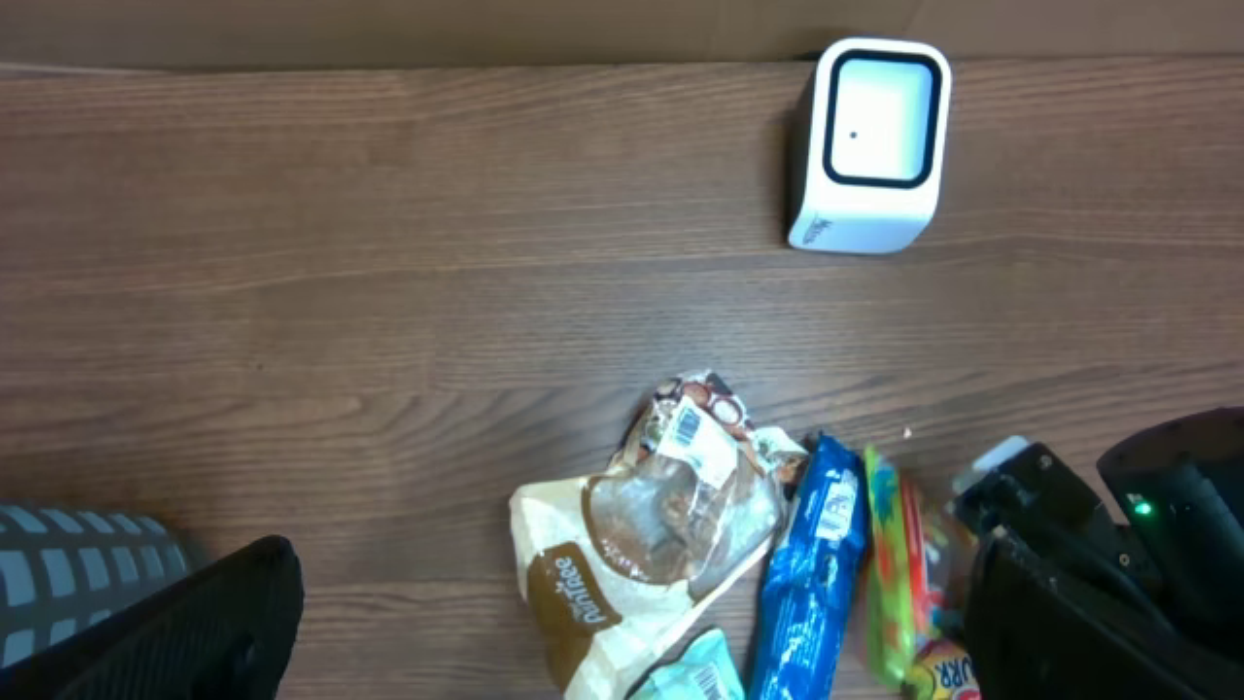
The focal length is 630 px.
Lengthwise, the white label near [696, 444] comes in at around forty-nine millimetres.
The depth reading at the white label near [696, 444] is four hundred two millimetres.
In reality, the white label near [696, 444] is thirty-one millimetres wide.
